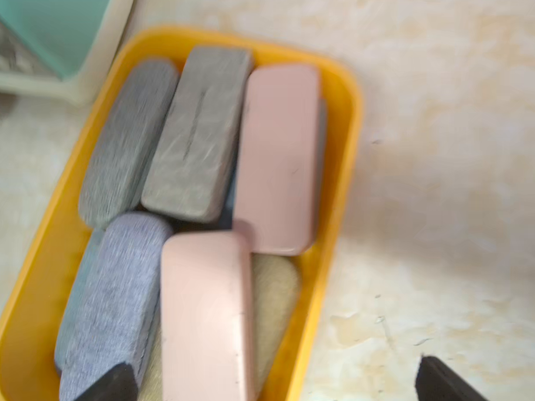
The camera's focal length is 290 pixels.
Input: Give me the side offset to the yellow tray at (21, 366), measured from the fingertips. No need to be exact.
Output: 22 centimetres to the left
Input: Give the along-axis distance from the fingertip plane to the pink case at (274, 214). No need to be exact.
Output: ~16 centimetres
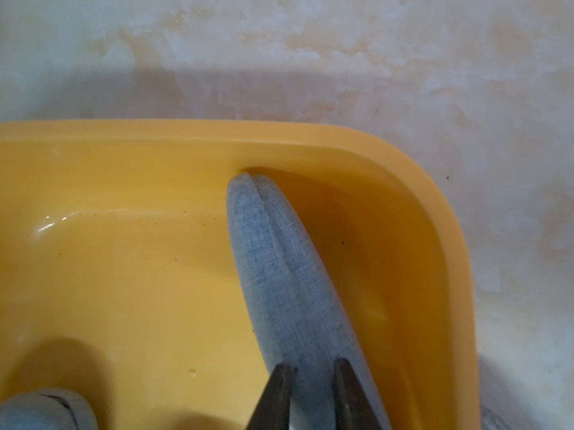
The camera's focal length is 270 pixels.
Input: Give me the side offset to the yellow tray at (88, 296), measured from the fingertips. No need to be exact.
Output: 14 centimetres to the left
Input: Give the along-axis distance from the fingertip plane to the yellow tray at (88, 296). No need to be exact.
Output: ~7 centimetres
